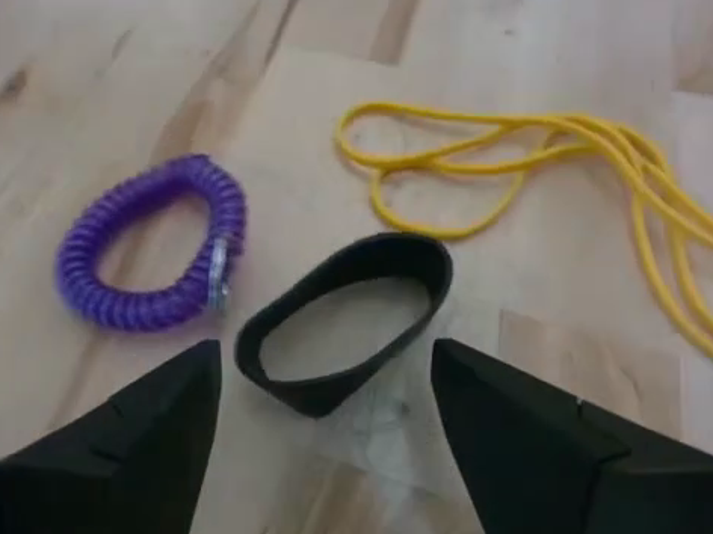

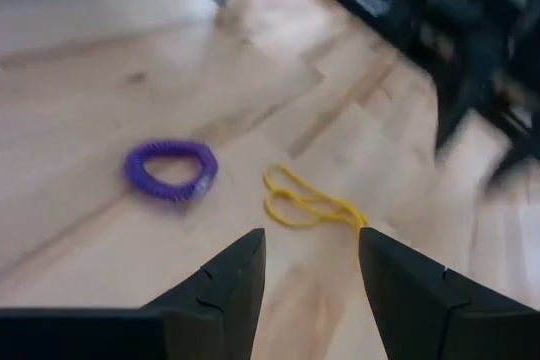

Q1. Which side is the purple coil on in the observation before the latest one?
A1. left

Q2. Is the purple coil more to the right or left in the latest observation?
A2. left

